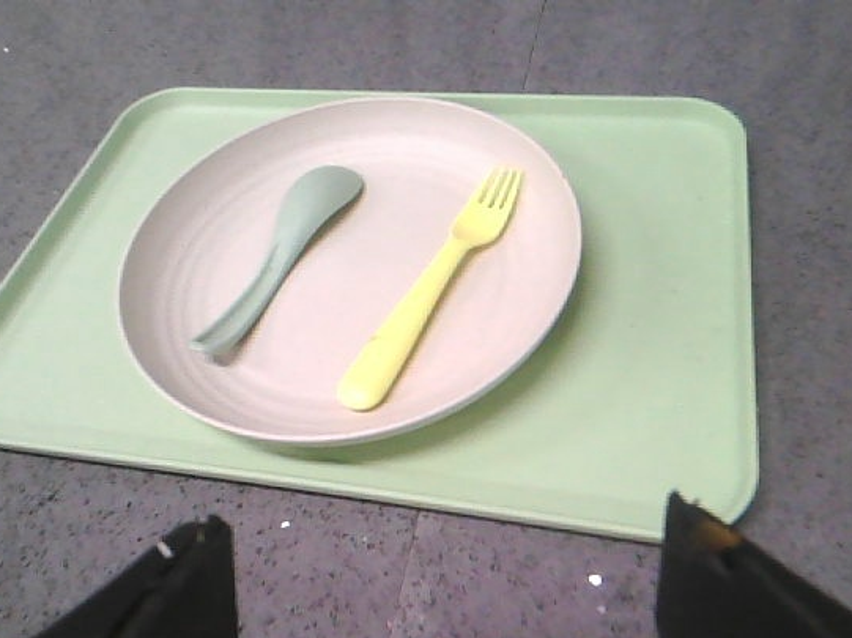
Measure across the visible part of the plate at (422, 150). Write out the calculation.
True size ≈ 22.0 cm
Edge pixels: (133, 357), (569, 187)
Size in the image = √((569 − 133)² + (357 − 187)²) = 468 px
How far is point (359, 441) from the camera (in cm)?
31.5
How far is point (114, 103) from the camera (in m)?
0.535
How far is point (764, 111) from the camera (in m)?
0.444
